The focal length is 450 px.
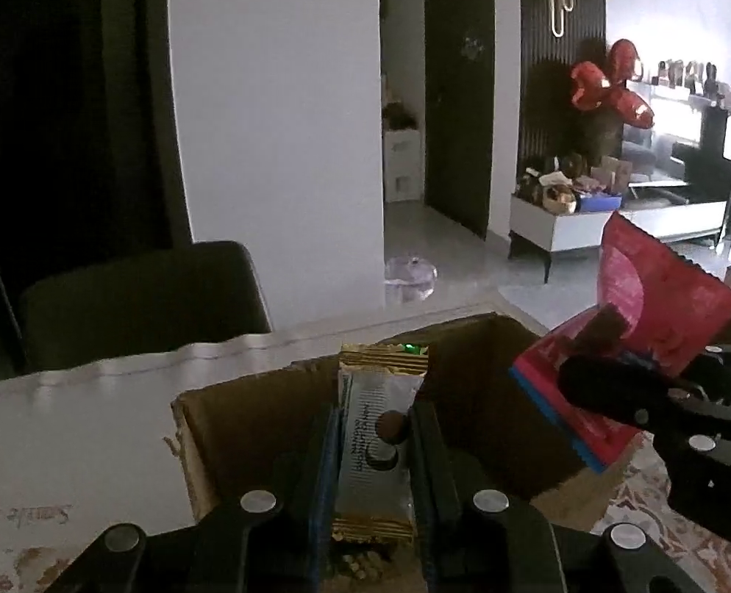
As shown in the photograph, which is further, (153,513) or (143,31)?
(143,31)

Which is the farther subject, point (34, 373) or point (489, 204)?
point (489, 204)

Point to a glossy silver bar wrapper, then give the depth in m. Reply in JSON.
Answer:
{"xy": [375, 448], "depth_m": 0.118}

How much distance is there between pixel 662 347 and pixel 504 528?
0.088 meters

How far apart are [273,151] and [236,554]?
4.134 feet

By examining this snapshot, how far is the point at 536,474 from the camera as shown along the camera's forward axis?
304 millimetres

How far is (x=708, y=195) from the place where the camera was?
2708 millimetres

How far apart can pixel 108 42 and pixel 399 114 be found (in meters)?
2.809

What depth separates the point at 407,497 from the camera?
4.46 inches

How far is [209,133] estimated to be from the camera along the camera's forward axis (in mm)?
1128

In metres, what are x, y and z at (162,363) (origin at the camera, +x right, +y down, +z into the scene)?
(-0.256, 0.084, 0.527)

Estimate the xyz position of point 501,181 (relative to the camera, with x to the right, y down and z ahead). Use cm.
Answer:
(80.4, -68.8, 254.6)

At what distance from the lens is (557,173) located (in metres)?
2.190

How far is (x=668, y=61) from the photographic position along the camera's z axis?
7.454ft

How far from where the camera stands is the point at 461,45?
264.7 cm

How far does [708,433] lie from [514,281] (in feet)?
7.695

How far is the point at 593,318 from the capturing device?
151mm
